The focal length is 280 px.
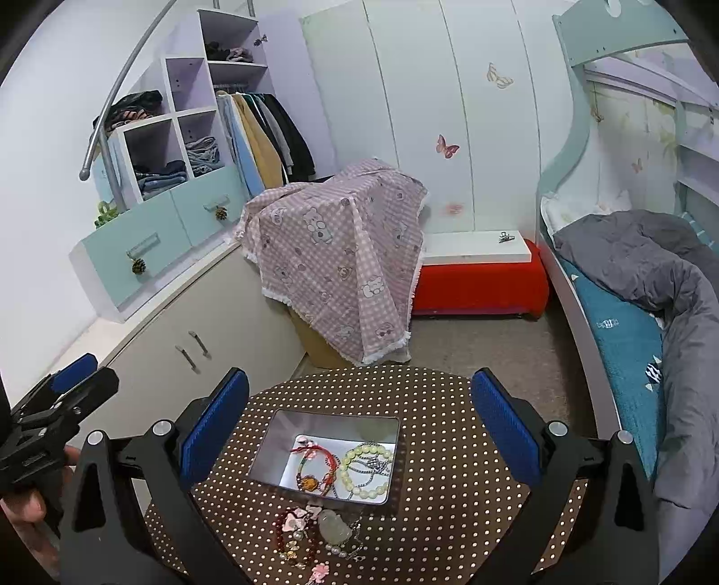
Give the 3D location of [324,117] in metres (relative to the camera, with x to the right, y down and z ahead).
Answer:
(-0.177, -0.937, 1.260)

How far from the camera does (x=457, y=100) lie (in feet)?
3.51

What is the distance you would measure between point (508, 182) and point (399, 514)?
1.50m

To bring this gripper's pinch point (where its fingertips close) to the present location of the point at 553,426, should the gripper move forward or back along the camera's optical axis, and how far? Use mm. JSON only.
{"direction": "back", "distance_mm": 68}

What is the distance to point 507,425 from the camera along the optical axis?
74mm

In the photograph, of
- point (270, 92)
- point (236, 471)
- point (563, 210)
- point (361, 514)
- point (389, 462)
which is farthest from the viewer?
point (270, 92)

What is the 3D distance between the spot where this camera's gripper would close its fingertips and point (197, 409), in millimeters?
76

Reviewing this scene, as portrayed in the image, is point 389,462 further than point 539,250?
No

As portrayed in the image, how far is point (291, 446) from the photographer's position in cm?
29.8

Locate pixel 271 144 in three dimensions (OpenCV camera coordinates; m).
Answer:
(-0.392, -0.680, 1.090)

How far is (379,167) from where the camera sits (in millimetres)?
1280

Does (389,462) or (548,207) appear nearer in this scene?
(389,462)

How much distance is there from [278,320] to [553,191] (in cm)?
152.0

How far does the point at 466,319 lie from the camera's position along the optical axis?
4.654ft

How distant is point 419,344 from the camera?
135.6 cm

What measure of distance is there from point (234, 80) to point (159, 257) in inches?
43.89

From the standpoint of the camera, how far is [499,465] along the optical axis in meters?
0.23

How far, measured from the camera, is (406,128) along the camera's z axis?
124.4 centimetres

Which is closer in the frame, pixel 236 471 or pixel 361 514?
pixel 361 514

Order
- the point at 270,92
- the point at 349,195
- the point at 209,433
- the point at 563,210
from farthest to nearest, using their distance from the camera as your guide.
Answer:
the point at 270,92 → the point at 563,210 → the point at 349,195 → the point at 209,433

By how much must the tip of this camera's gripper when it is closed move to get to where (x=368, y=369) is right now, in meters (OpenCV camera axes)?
(0.014, 0.074, 0.270)

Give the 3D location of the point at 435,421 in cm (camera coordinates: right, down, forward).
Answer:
(9.3, 15.2, 29.9)

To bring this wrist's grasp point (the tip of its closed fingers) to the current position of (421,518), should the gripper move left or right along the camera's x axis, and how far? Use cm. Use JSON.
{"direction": "right", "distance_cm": 6.2}

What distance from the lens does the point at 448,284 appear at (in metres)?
1.29

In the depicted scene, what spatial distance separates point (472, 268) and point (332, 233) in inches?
27.45

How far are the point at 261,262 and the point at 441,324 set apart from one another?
0.95m

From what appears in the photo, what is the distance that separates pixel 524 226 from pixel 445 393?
4.533ft
